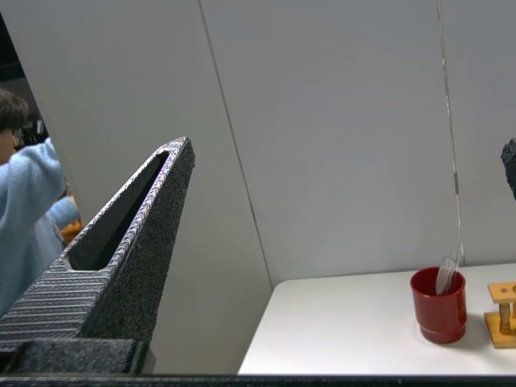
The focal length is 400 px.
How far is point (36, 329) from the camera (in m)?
0.064
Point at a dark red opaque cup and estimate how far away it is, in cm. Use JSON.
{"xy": [440, 310], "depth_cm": 58.9}
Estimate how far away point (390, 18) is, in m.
0.671
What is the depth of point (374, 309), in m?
0.698
